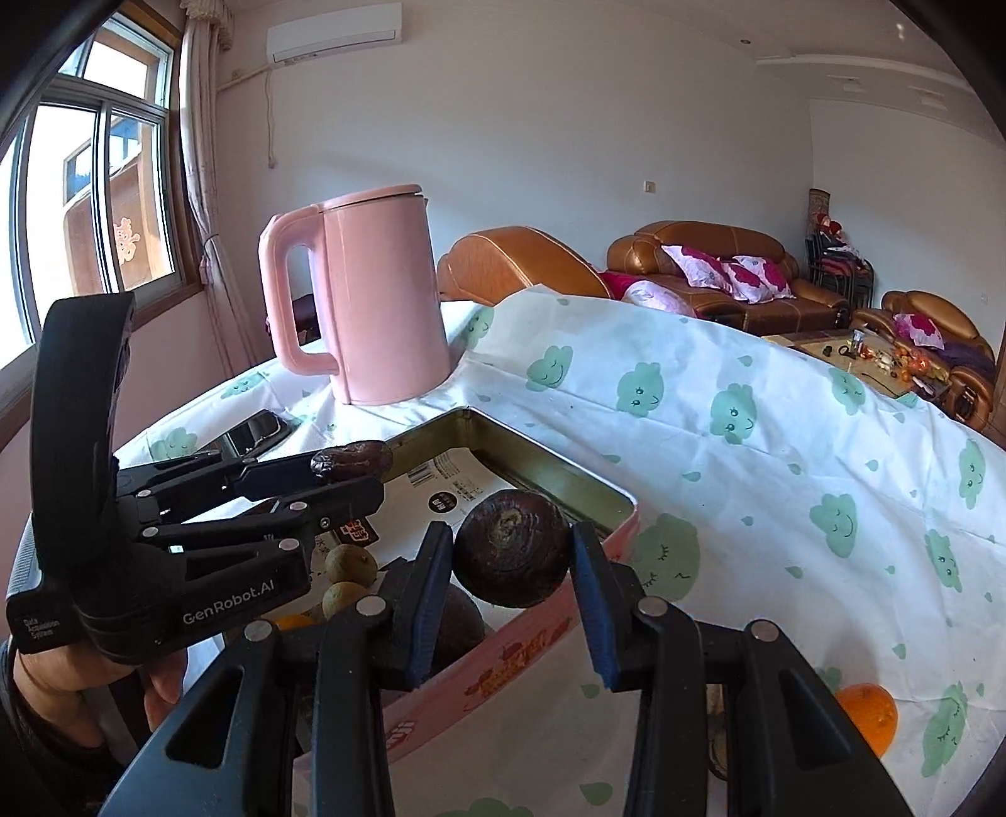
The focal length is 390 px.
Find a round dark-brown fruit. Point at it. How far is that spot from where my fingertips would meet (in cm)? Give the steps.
Where the fingertips would meet: pixel (511, 539), depth: about 12.9 cm
Round dark-brown fruit: pixel (510, 548), depth: about 11.0 cm
Forward = object depth - fingertip depth = 11.0 - 12.9 = -1.9 cm
Right of the fingertips: about 0.0 cm
Down from the fingertips: about -0.2 cm
Total distance = sqrt(forward^2 + right^2 + down^2) = sqrt((-1.9)^2 + 0.0^2 + (-0.2)^2) = 1.9 cm
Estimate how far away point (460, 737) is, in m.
0.13
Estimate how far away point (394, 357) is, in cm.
36.7
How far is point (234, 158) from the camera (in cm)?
137.0
